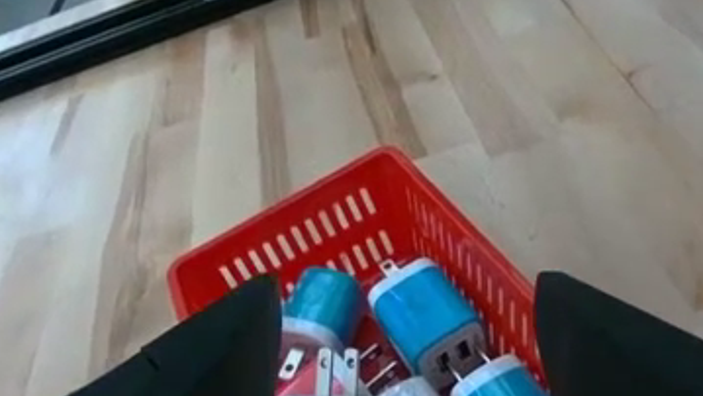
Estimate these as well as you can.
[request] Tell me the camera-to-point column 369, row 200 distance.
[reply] Close to 0.311 m.
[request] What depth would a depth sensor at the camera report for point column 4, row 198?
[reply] It's 0.463 m away.
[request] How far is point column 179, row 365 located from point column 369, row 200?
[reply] 0.242 m
